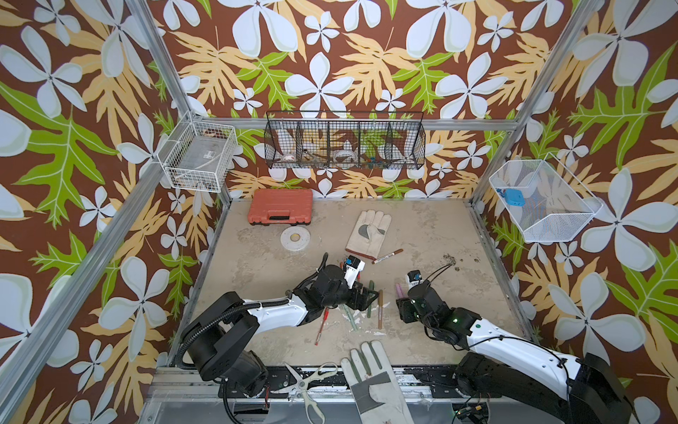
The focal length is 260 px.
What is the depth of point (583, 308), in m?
0.704
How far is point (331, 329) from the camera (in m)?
0.860
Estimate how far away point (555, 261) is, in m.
0.794
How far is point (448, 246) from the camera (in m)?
1.072
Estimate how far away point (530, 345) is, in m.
0.499
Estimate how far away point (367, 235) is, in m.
1.083
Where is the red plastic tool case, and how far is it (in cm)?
(269, 206), 116.0 cm
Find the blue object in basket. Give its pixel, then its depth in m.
(513, 197), 0.872 m
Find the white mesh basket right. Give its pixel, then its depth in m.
(547, 204), 0.827 m
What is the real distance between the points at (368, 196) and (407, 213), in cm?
19.9
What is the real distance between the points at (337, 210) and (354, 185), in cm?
14.2
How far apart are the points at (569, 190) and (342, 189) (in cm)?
80.8
